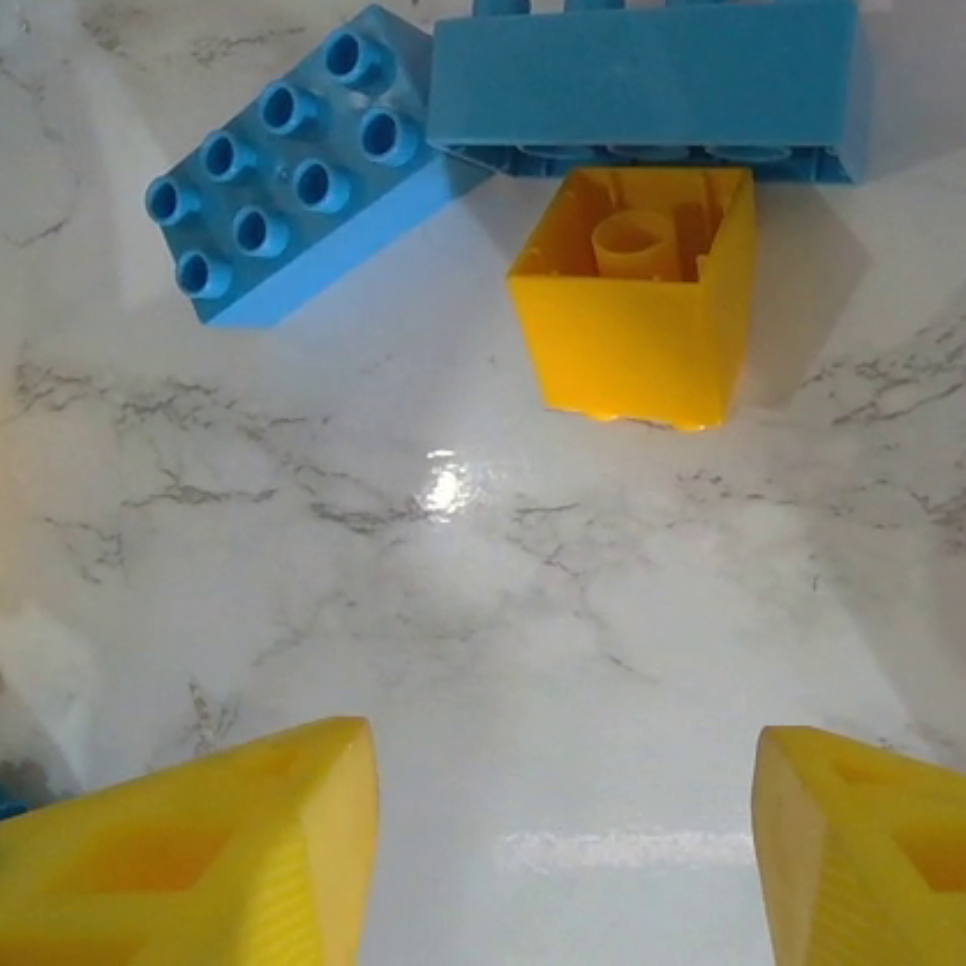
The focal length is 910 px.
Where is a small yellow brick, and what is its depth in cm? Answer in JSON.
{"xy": [636, 308], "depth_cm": 13.3}
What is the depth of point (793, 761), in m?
0.080
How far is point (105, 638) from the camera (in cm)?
22.4
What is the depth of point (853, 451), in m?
0.150
